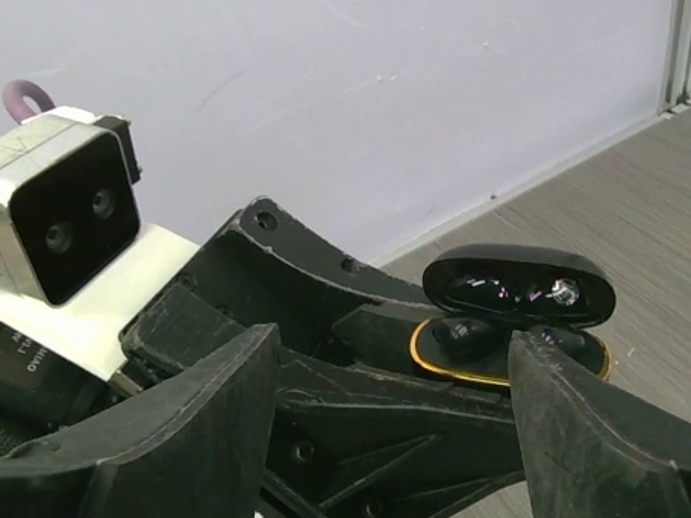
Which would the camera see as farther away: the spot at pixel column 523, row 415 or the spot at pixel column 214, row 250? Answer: spot at pixel column 214, row 250
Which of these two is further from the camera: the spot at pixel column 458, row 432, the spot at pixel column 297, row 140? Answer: spot at pixel column 297, row 140
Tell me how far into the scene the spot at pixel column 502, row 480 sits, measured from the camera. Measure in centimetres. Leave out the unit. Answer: 15.4
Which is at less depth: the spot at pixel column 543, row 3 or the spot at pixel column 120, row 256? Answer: spot at pixel column 120, row 256
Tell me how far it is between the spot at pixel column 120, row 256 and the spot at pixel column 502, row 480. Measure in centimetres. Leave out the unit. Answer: 13.1
